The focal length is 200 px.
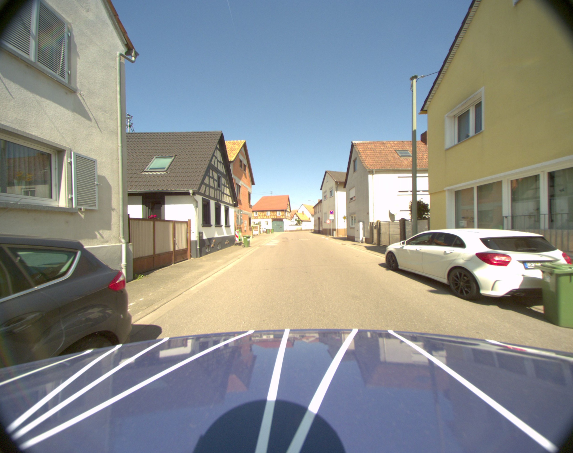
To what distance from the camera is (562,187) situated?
15.6 ft

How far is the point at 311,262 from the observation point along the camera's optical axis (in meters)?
8.99

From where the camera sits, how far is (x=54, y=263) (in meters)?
1.79

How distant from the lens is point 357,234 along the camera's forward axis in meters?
17.9

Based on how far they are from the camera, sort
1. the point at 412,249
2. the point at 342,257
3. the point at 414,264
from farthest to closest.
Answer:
the point at 342,257, the point at 412,249, the point at 414,264

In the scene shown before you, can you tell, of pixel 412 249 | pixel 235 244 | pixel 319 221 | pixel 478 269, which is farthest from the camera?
pixel 319 221

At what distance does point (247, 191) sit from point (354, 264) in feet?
56.5

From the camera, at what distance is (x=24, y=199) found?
12.7 feet

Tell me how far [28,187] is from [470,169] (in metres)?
11.6

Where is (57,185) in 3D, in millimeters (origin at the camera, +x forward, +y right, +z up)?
(4100, -4689, 878)

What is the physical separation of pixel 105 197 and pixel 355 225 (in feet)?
56.1

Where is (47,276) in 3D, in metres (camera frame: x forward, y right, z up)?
(1.66, -1.98, -0.39)

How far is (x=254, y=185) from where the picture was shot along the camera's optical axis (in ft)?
84.0

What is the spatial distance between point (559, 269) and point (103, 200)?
9.63m

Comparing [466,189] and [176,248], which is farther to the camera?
[176,248]

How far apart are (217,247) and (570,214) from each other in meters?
13.8

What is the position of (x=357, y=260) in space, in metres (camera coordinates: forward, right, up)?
(9.31, 3.24, -1.48)

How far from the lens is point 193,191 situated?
30.5 feet

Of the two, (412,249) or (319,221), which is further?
(319,221)

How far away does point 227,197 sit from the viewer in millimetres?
14967

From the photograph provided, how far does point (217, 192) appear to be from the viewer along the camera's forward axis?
12.9 m

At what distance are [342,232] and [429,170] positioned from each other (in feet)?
66.7
